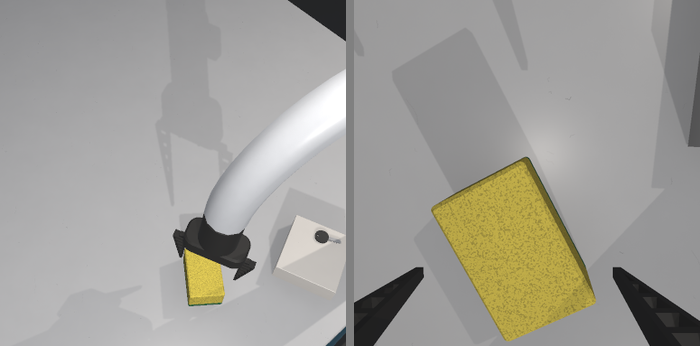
From the camera's viewpoint, is the sponge at (515,250) closer in than the spot at (591,104)? (Y/N)
Y
I want to know how far the spot at (693,152) is from the camera. (Unit: inches)
6.6 inches
Report the depth value at the spot at (585,17). (Unit: inches)
6.3 inches
distance camera the spot at (575,79)
(Unit: inches)
6.5 inches
Say the depth of the spot at (565,130). (Unit: inches)
6.7 inches
How far does the spot at (575,79) sit from the sponge at (515,250) (inches)?
4.4 inches
Find the depth of the spot at (647,203). (Unit: inches)
6.8 inches
Checking: how far is the spot at (560,116) from my camera right now (inches)?
6.7 inches
